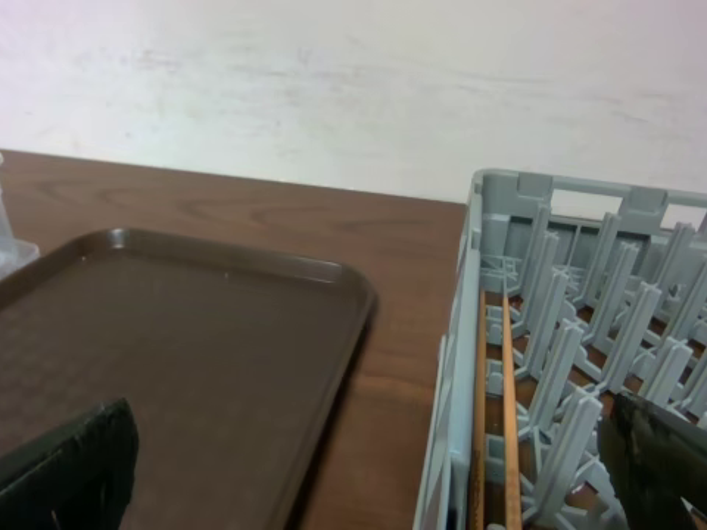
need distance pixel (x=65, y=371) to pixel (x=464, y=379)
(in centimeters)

27.8

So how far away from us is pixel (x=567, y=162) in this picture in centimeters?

55.3

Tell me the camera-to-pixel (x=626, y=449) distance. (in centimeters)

8.1

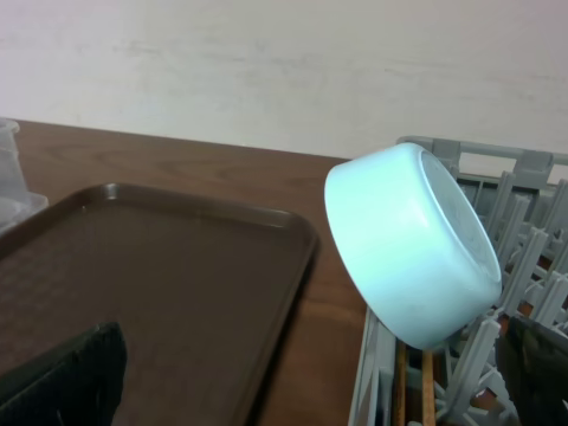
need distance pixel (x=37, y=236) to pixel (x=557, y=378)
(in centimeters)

46.5

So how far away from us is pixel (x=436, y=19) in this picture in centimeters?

48.9

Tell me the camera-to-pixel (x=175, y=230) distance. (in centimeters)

43.1

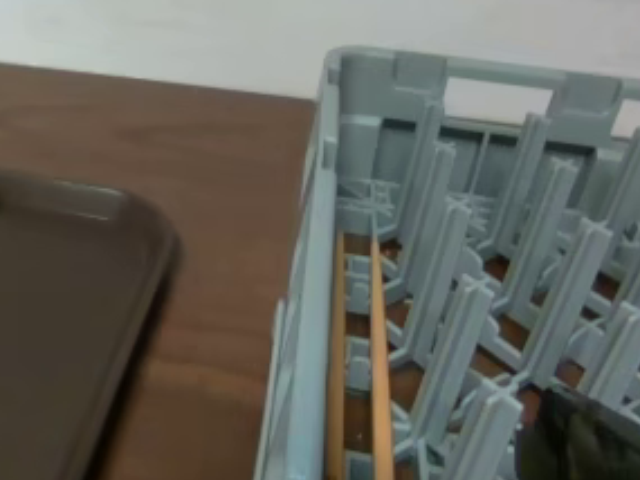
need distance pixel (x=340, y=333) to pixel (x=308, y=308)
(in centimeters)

11.8

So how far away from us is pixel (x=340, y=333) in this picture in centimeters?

34.4

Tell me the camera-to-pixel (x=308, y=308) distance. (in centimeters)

22.9

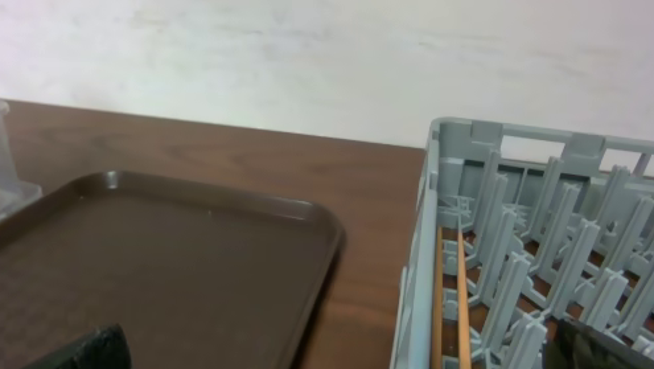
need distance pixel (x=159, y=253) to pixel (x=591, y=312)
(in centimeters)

33.4

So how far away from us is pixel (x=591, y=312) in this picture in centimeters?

25.0

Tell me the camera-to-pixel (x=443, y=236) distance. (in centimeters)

41.0

